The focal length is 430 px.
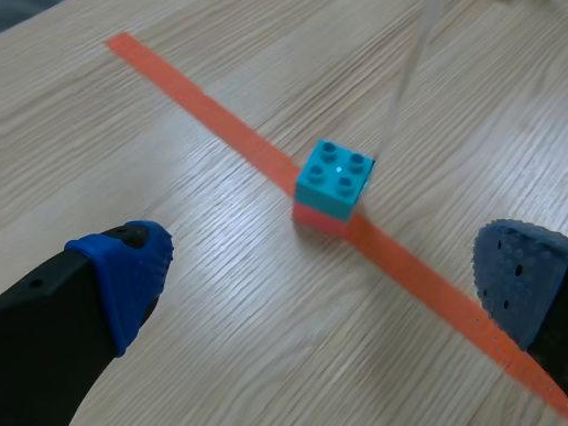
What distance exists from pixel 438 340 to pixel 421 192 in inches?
3.57

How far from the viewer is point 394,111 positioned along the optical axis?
11.69 inches

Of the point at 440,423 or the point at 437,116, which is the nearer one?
the point at 440,423

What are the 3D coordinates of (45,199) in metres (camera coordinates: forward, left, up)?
(0.260, 0.143, 0.008)

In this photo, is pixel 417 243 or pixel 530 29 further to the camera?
pixel 530 29

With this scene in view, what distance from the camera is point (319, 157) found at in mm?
229

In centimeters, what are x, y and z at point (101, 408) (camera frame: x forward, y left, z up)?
(20.5, 8.7, -9.4)

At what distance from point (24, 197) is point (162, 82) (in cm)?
11.8

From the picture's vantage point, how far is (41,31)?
0.330 m

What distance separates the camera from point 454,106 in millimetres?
301

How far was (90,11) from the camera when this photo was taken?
13.46 inches

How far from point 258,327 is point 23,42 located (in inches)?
10.99

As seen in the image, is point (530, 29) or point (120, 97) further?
point (530, 29)

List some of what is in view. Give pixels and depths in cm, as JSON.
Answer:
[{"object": "blue brick", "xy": [337, 177], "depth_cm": 22.3}]

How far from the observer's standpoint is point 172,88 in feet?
0.996

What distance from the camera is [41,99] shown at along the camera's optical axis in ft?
0.976

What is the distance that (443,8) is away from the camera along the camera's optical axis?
0.350 m
